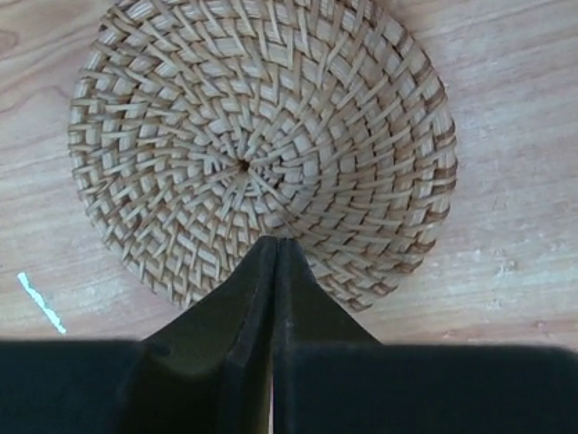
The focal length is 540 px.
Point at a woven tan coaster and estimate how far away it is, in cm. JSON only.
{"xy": [254, 101], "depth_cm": 14.0}
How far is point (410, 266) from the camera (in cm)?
14.9
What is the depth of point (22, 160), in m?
0.16
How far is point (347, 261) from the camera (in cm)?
15.1
